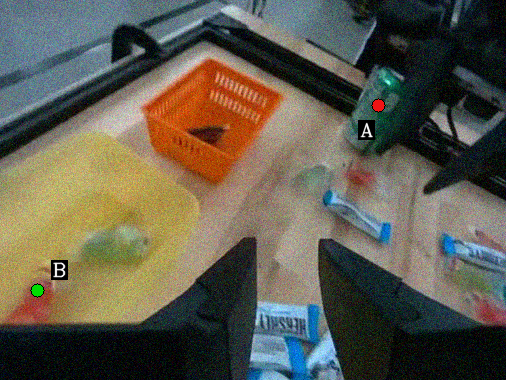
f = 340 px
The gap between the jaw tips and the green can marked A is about 0.39 m.
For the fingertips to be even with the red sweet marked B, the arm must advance 0.11 m.
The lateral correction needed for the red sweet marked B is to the left.
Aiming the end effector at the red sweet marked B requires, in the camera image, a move down.
